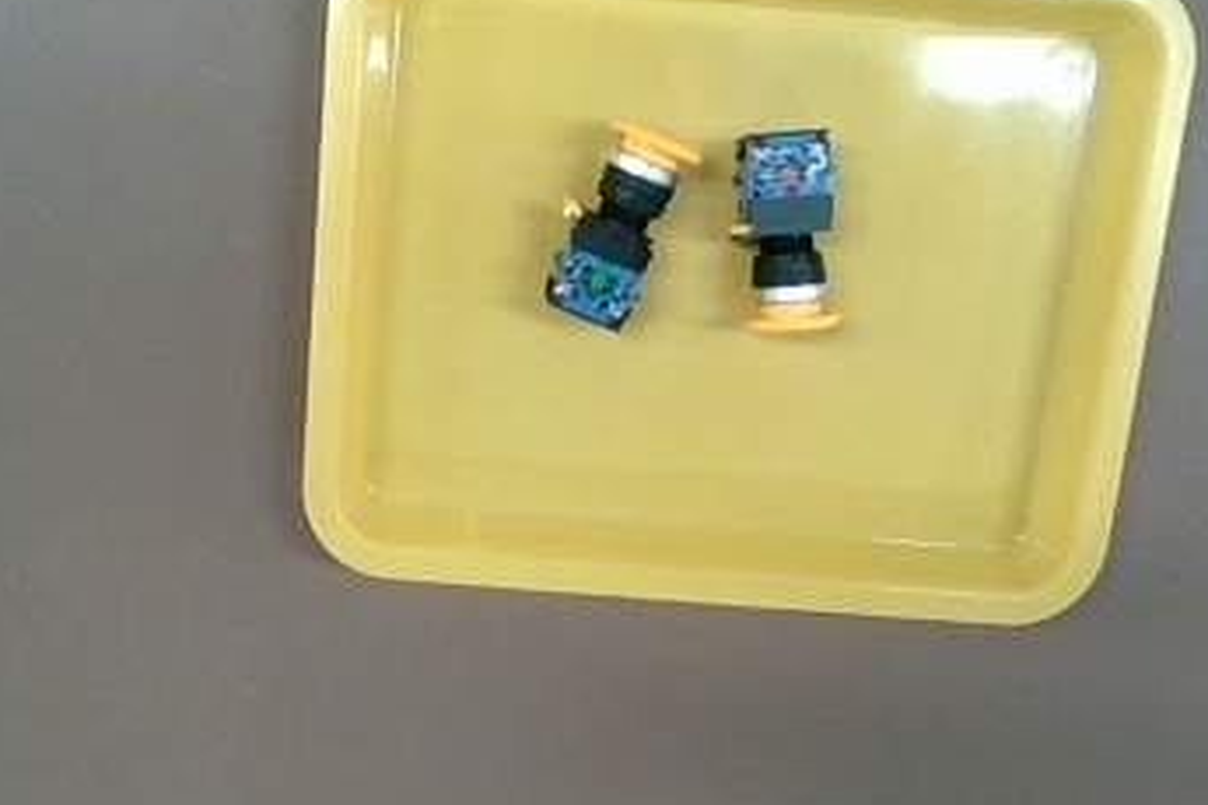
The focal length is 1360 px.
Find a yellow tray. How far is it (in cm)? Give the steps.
Pixel: (919, 460)
Endpoints: (318, 233), (1149, 299)
Apparent size = √((1149 - 318)² + (299 - 233)²) = 834 px
Actual size ≈ 33.1 cm
Distance from the camera = focal length · actual size / apparent size = 1360 · 33.1 / 834 = 54.0 cm
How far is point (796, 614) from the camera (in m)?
0.590
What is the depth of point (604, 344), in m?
0.568
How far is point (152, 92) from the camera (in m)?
0.545
